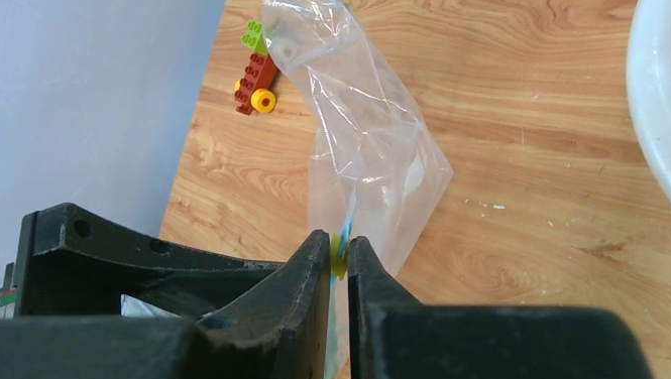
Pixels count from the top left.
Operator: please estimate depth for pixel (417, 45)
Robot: 0.389 meters
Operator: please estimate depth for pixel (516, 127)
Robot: 0.309 meters
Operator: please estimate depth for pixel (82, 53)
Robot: 0.601 meters
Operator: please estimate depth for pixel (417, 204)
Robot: 0.190 meters
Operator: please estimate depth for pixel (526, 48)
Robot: 0.314 meters
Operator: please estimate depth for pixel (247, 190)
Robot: 0.538 meters
